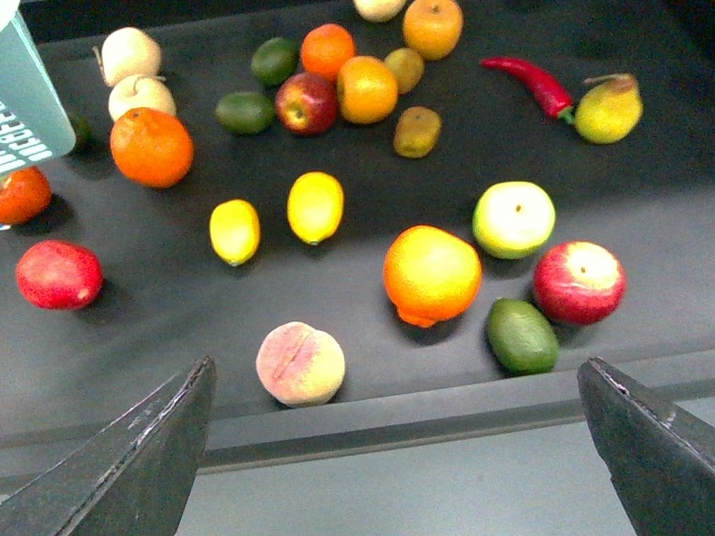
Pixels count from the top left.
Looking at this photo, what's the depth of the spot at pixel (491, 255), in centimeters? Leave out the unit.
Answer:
49.5
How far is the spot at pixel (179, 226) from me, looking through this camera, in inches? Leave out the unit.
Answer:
22.0
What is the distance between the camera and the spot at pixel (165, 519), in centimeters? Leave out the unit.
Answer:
7.9
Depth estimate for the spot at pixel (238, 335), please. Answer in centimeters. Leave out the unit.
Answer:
48.4
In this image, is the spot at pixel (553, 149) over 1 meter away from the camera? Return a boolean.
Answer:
False
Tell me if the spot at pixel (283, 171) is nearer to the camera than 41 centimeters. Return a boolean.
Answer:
False
